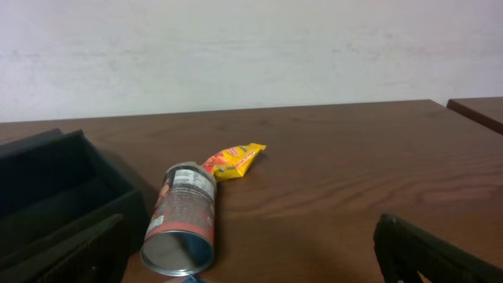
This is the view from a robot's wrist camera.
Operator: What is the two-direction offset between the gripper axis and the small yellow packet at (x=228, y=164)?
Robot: Left 32 mm, then down 117 mm
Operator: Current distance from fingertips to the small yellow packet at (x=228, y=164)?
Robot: About 282 mm
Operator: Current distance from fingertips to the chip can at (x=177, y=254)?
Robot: About 171 mm
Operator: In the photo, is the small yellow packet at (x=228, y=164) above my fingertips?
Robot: Yes
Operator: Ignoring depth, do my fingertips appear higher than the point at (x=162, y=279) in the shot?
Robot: Yes
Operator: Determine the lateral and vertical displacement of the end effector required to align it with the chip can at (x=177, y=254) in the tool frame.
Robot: Left 67 mm, then down 122 mm
